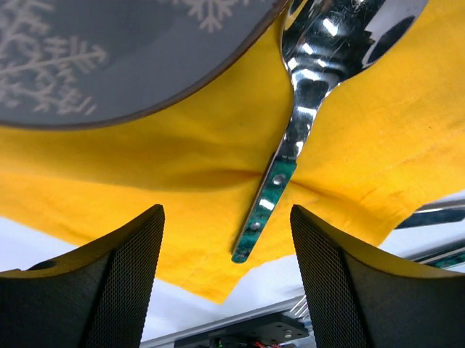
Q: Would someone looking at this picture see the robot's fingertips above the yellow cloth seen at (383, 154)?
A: No.
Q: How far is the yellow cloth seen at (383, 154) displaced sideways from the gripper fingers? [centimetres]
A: About 8.0 cm right.
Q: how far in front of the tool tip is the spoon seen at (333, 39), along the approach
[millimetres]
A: About 17 mm, forward only.
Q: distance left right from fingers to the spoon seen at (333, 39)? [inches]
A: Roughly 1.5 in right for the spoon seen at (333, 39).
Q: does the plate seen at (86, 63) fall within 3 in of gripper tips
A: no
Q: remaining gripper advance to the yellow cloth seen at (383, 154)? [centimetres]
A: Still 1.8 cm.
